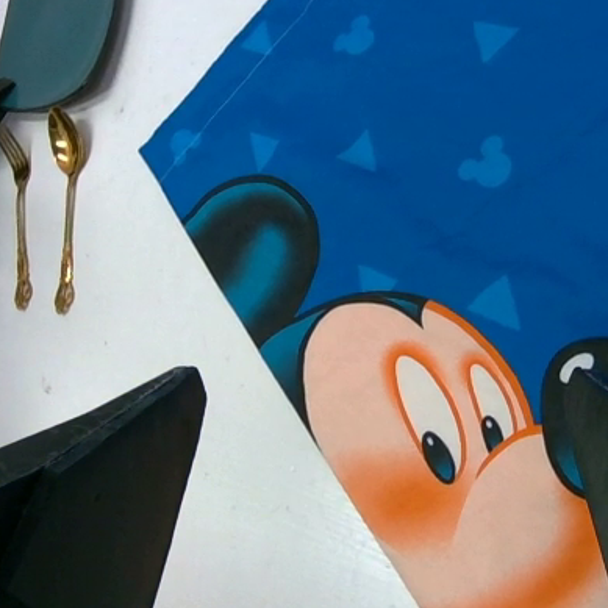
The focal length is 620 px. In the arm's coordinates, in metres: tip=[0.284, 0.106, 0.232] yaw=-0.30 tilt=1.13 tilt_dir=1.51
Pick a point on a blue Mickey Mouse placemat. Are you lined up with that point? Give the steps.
Blue Mickey Mouse placemat: pixel (590, 152)
Going straight down, the gripper lands at: (571, 403)
Offset right in the image ≈ 0.021 m
Offset up in the image ≈ 0.148 m
Image right, in the arm's axes = (cos(yaw), sin(yaw)) = (cos(-0.30), sin(-0.30)) = (0.955, -0.296)
Image up, in the arm's axes = (-sin(yaw), cos(yaw)) = (0.296, 0.955)
Move = offset right · image right + offset up · image up = 0.021 · (0.955, -0.296) + 0.148 · (0.296, 0.955) = (0.064, 0.135) m
Goal = tip + move = (0.284, 0.106) + (0.064, 0.135) = (0.348, 0.241) m
Length of the move = √(0.064² + 0.135²) = 0.149 m
Lined up (within 0.02 m)? 0.149 ≥ 0.02, so no
